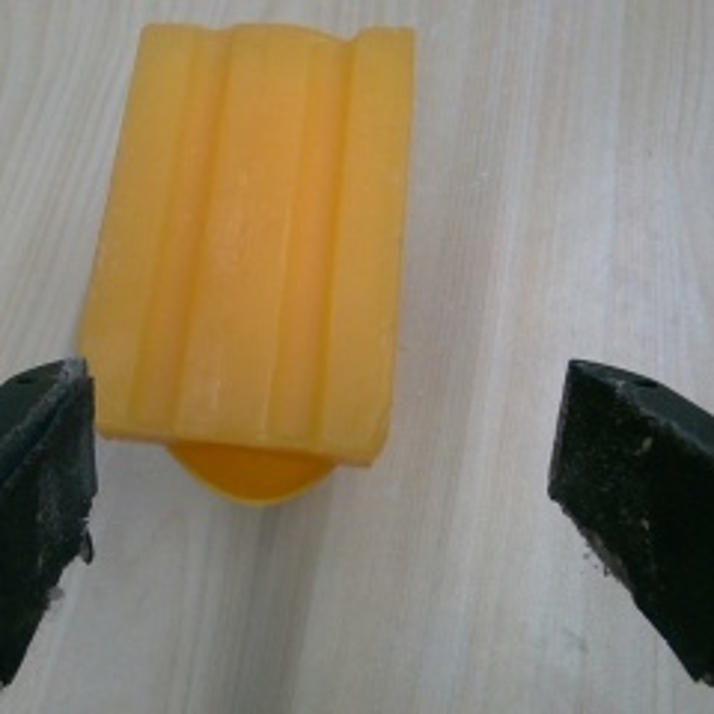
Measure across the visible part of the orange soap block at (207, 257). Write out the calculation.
Real span: about 6.8 cm
Edge pixels: (98, 250), (398, 271)
Apparent span = sqrt((398 - 98)^2 + (271 - 250)^2) = 301 px
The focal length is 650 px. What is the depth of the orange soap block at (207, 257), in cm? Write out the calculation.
Depth = focal length * real span / apparent span = 650 * 6.8 / 301 = 14.7 cm
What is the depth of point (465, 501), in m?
0.209
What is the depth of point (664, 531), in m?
0.076
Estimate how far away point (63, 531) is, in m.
0.084
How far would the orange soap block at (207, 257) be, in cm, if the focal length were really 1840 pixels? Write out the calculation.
Depth = focal length * real span / apparent span = 1840 * 6.8 / 301 = 41.6 cm
